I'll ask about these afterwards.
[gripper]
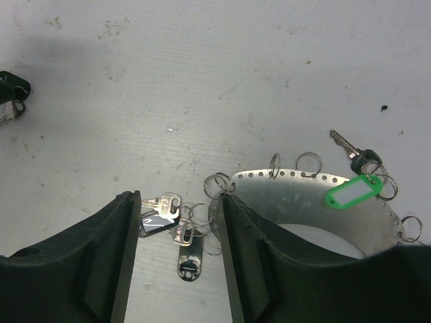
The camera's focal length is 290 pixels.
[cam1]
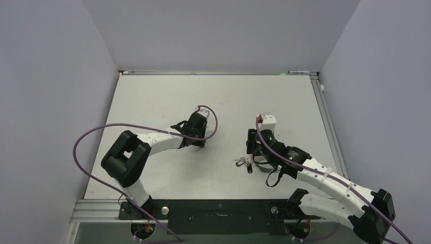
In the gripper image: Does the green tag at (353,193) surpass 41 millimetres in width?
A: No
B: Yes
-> A
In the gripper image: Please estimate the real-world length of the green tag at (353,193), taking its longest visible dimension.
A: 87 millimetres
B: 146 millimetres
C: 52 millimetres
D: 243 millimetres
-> C
